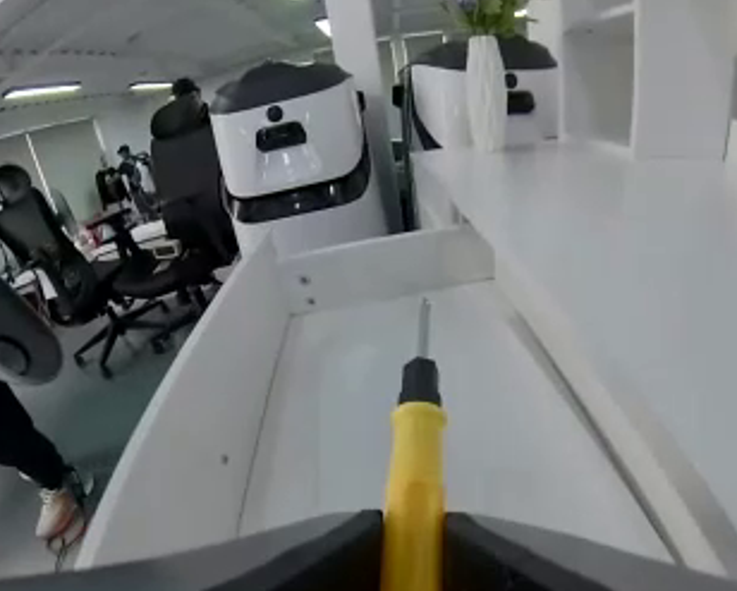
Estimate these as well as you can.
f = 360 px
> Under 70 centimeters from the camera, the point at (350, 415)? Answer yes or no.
Yes
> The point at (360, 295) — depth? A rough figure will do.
Roughly 0.48 meters
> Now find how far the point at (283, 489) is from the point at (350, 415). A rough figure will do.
Roughly 0.09 meters
